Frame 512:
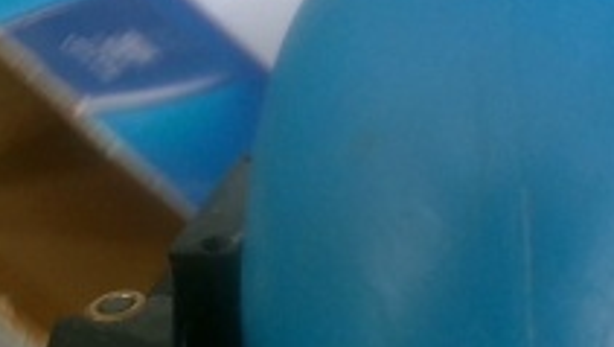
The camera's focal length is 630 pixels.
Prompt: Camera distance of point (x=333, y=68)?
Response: around 74 mm

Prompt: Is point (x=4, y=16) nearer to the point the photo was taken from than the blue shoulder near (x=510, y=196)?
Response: nope

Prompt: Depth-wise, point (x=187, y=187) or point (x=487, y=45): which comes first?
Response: point (x=487, y=45)

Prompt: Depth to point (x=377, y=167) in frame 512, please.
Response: around 67 mm

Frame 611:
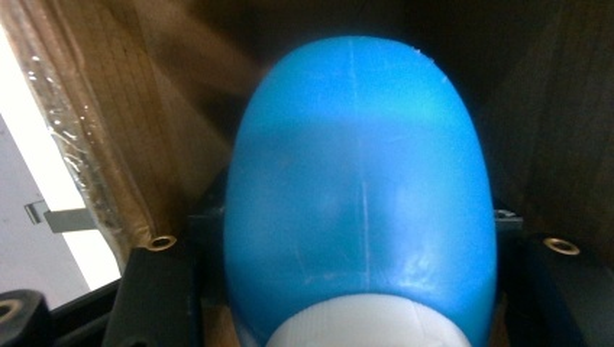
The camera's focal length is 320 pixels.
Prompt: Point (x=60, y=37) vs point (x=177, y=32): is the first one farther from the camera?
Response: nope

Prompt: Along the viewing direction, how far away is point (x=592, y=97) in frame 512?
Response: around 63 mm

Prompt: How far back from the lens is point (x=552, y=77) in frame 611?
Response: around 76 mm

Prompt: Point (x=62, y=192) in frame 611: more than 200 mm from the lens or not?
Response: yep

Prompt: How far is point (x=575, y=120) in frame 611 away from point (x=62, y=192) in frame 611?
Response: around 331 mm

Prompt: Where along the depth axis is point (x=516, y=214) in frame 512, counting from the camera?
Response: around 62 mm

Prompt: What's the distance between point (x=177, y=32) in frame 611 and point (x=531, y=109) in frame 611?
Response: around 97 mm

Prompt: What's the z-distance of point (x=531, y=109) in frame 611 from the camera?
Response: around 84 mm

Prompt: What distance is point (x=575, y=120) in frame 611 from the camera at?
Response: around 71 mm

